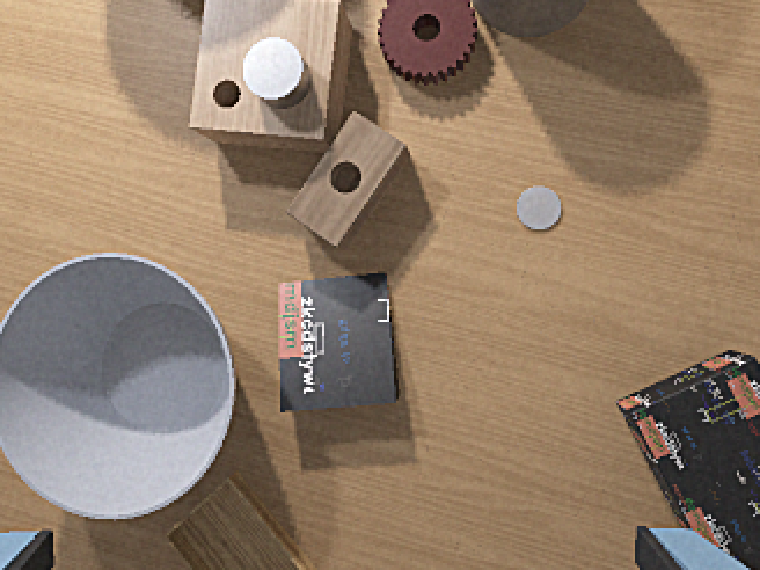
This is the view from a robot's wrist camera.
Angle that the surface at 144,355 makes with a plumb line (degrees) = 90
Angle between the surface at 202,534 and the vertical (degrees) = 89
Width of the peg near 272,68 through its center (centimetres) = 3.2
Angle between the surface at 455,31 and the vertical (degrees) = 90
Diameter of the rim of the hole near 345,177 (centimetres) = 1.8
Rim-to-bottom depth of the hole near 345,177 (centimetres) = 1.6
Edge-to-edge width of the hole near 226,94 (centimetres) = 1.6
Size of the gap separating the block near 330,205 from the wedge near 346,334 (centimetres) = 1.5
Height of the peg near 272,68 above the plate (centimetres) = 2.2
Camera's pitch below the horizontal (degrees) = 83
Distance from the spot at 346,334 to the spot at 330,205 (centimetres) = 7.7
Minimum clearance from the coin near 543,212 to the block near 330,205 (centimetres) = 6.8
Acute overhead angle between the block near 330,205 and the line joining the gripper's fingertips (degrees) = 55
